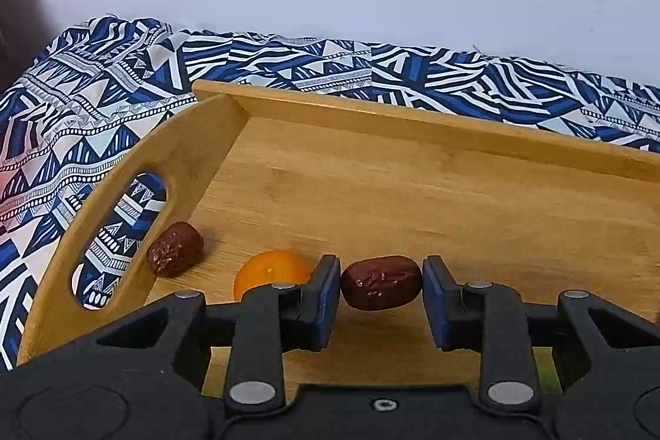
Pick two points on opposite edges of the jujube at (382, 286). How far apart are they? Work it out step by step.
Real span ≈ 1.9 cm
Edges: (377, 257), (386, 309)
Span in the image = √((386 − 377)² + (309 − 257)²) = 53 px
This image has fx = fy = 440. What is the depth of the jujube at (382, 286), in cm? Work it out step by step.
Distance = focal length × real span / span in the image = 440 × 1.9 / 53 = 15.8 cm
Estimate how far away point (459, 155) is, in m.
0.255
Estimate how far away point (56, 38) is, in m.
0.413
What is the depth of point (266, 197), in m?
0.222
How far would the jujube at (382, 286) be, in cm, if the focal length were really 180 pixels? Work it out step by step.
Distance = focal length × real span / span in the image = 180 × 1.9 / 53 = 6.5 cm
